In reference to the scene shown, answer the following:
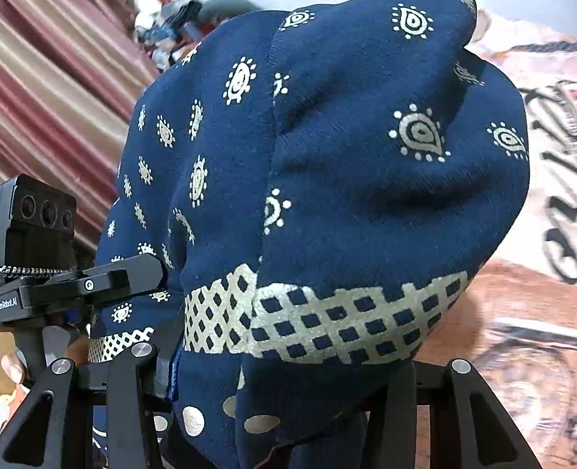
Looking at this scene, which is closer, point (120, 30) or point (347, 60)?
point (347, 60)

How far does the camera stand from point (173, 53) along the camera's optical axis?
1351 mm

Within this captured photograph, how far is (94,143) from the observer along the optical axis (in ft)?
4.309

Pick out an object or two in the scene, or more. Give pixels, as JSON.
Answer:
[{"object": "newspaper-print cover", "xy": [556, 278]}]

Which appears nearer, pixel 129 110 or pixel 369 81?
pixel 369 81

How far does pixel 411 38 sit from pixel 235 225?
0.064m

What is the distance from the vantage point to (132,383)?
62mm

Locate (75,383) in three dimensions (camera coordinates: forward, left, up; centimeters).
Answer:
(5.7, 6.1, -4.6)

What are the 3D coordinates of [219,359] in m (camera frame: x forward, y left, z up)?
(0.066, 0.017, -0.032)

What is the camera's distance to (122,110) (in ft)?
4.729

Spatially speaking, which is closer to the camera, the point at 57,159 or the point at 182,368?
the point at 182,368

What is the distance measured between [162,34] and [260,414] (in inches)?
76.73

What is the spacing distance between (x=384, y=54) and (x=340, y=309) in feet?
0.189

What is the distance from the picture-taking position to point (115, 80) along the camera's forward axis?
132.6 centimetres

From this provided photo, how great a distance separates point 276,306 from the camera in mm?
56

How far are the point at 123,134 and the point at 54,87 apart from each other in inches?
22.86

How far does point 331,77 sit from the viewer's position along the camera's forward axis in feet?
0.182

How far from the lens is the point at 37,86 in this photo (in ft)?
3.200
